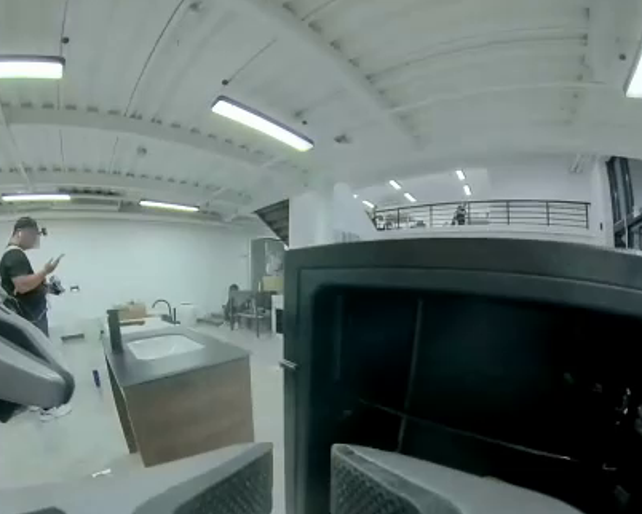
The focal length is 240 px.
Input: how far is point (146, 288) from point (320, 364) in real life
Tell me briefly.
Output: ~4.96 m
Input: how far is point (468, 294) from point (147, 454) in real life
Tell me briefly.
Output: ~0.95 m
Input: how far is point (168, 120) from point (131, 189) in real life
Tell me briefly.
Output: ~1.69 m
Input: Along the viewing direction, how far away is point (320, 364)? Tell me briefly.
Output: Roughly 0.21 m.
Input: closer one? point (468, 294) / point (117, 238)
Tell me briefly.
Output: Pretty sure it's point (468, 294).
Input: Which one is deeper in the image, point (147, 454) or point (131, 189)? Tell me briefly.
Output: Farther: point (131, 189)
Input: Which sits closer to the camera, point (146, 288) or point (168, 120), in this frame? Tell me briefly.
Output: Point (168, 120), by the look of it.
